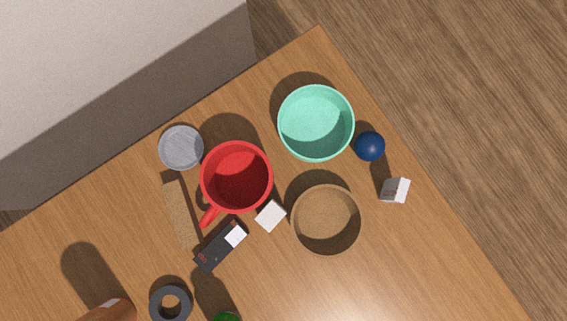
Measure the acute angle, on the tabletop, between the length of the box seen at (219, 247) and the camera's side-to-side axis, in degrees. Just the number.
45
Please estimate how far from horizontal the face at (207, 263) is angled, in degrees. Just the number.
0
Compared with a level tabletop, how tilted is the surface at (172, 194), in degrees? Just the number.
0
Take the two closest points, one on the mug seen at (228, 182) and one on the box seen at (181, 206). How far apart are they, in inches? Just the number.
0.4
